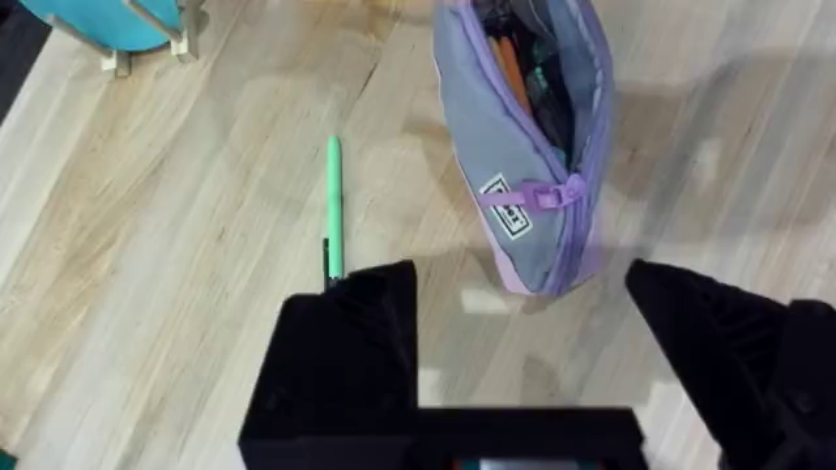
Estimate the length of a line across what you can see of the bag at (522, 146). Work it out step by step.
True span ≈ 9.4 cm
Edges: (455, 146), (609, 146)
Span in the image = 609 − 455 = 154 px
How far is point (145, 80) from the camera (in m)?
0.425
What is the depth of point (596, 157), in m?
0.257
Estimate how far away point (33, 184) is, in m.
0.432
